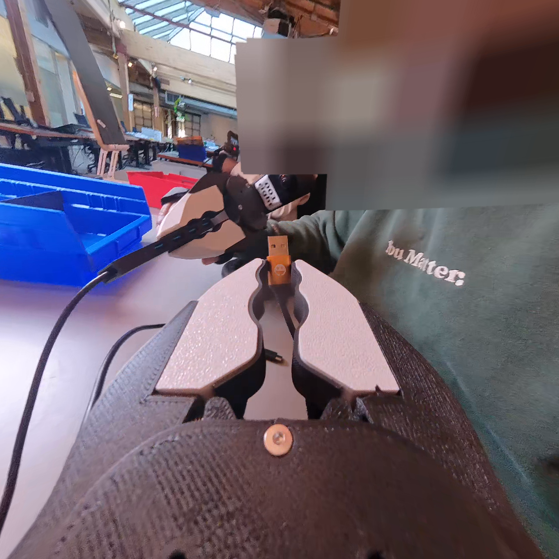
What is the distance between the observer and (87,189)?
1.405 ft

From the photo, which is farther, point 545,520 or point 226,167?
point 226,167

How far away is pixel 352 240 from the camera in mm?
347

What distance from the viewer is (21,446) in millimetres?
151

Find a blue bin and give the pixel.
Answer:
(69,218)

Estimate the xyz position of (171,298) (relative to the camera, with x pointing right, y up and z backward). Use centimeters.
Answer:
(-15.0, -2.6, -32.6)

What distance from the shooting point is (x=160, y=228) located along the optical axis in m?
0.207

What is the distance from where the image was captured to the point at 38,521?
0.042m

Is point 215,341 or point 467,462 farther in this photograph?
point 215,341

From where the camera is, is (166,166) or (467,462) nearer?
(467,462)

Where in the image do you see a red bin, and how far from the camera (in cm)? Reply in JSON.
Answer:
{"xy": [157, 184], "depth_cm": 78.0}

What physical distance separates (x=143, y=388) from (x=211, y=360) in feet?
0.061

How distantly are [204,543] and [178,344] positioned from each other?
0.049 metres

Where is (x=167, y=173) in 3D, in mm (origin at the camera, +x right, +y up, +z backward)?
(-585, 553, -1226)

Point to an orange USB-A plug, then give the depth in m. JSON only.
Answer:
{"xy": [279, 270], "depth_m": 0.141}

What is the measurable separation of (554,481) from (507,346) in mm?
79

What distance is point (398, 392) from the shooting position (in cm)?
6.4

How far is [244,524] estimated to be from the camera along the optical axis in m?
0.039

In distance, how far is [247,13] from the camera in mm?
3861

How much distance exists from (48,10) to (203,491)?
4.144 ft
